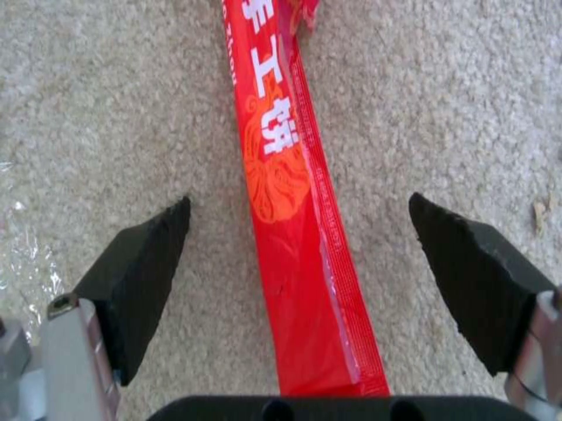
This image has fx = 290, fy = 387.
[request] How far is the spot at pixel 102,228 from me, looking through this camera in mm?
[reply] ~118 millimeters
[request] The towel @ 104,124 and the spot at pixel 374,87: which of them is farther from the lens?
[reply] not in frame
[request] Identify whichever of the red wrapper @ 292,235 and the spot at pixel 521,302 lies farther from the camera.
[reply] the red wrapper @ 292,235
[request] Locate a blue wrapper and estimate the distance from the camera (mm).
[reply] can't see any blue wrapper
